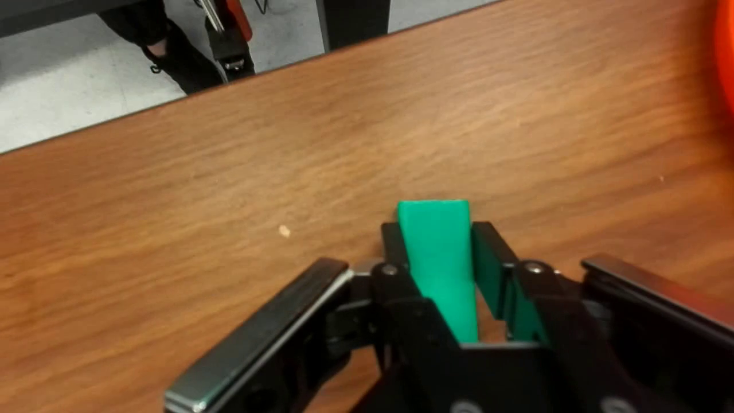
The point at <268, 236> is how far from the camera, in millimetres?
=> around 192mm
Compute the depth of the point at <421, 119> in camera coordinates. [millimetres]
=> around 201mm
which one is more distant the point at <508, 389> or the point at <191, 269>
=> the point at <191, 269>
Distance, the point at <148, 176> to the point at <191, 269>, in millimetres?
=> around 49mm
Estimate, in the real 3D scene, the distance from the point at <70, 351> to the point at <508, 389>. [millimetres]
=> around 187mm
